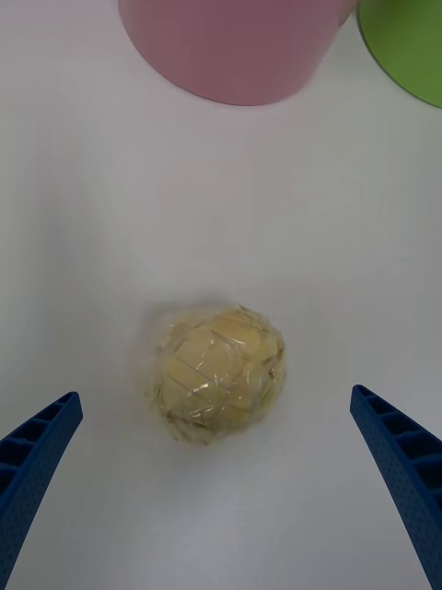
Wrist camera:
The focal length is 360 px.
### Give me the range from the camera to pixel column 40, row 314. Reply in plain English.
Roughly 7.0 inches from the viewpoint.

### What is the distance between the camera and pixel column 287, row 149? Reply in plain English.
Looks like 9.6 inches.

### From the camera's viewpoint, is pixel column 275, row 39 closer in than pixel column 78, row 486?
no

### What is the depth value of pixel column 81, row 371? Reply in plain English.
It's roughly 6.8 inches from the lens.

